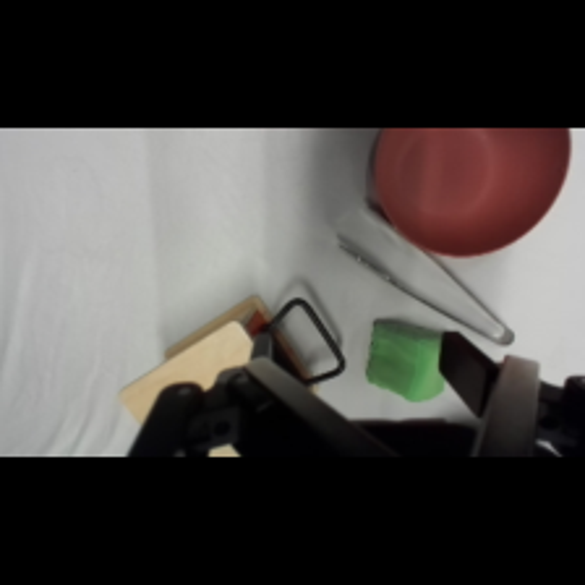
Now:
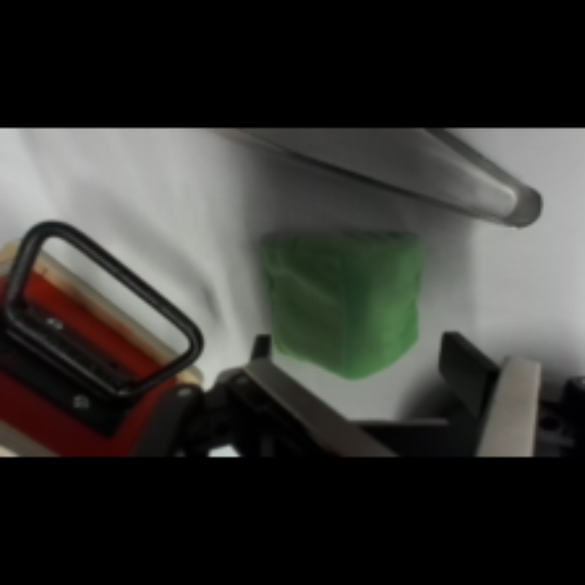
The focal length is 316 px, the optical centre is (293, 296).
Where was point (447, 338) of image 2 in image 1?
on the gripper
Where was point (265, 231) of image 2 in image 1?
[377, 318]
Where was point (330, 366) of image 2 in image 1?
[400, 393]
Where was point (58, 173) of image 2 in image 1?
[288, 271]
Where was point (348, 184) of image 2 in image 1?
[423, 306]
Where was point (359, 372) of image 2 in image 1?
[415, 398]
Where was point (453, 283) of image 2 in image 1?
hidden
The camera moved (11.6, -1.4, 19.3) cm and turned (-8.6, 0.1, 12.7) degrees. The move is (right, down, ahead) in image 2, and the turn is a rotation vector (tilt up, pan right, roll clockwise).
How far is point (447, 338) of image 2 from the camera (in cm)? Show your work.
Match in image 1: it moves with the camera, so can't triangulate
Estimated depth ≈ 13.7 cm
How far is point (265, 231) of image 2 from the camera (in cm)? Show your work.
Match in image 1: (377, 318)
Lens distortion: small
Corrected for the turn = (377, 318) rotated by (8.6, -0.1, -12.7) degrees = (374, 252)
Disparity in x = 374 - 265 = 109 px
Pixels from centre = 374 - 293 = 81 px
Depth = (focal length × move right - pixels from centre × move ahead) / disparity = (316 × 11.6 - 81 × 19.3) / 109 = (3665.6 - 1563.3) / 109 = 2102.3 / 109 = 19.3 cm
